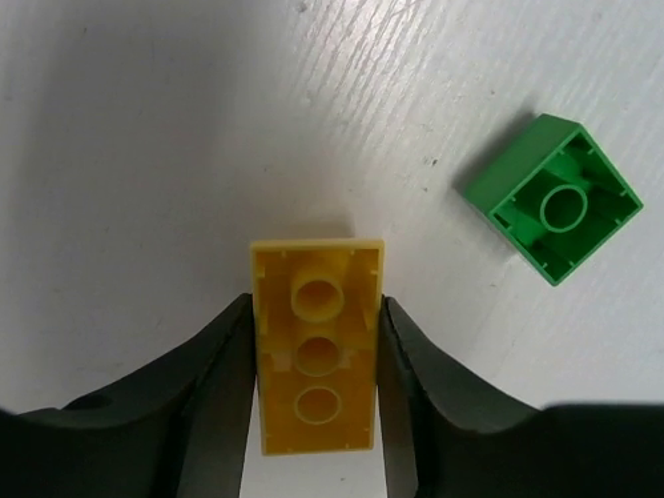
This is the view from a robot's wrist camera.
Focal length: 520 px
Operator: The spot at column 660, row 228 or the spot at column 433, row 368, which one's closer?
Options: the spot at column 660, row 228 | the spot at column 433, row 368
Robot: the spot at column 433, row 368
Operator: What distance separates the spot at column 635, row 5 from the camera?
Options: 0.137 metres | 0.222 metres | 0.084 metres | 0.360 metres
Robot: 0.137 metres
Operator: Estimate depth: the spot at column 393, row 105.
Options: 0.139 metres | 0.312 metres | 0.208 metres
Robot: 0.139 metres
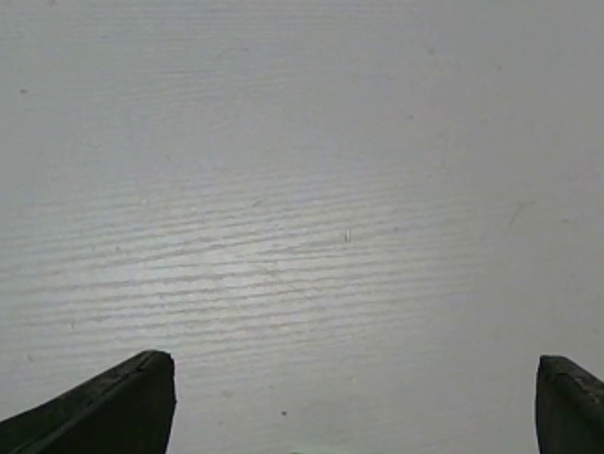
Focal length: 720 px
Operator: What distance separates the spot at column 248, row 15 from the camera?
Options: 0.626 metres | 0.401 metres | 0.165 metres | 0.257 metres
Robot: 0.401 metres
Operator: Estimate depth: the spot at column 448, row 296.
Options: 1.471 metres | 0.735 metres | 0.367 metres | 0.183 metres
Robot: 0.367 metres
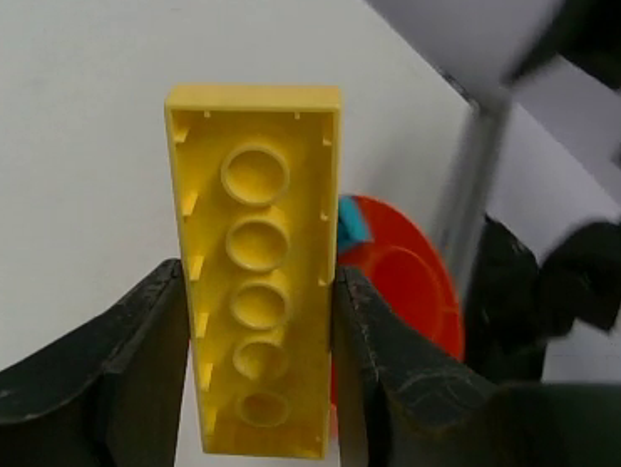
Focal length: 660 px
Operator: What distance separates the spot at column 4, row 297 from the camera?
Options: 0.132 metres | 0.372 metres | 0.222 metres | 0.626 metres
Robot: 0.372 metres
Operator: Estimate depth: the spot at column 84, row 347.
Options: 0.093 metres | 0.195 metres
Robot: 0.093 metres
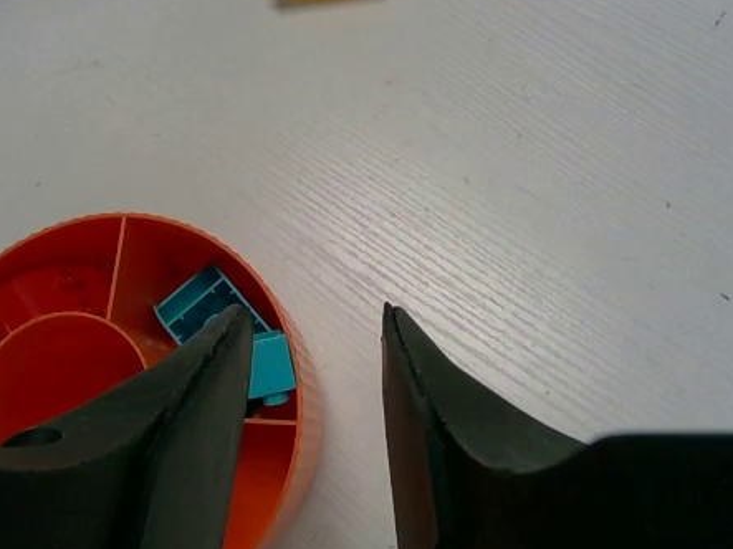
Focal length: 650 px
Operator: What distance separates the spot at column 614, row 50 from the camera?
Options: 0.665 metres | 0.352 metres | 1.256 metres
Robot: 0.352 metres
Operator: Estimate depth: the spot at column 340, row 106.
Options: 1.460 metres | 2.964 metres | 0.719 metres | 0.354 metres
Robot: 0.354 metres
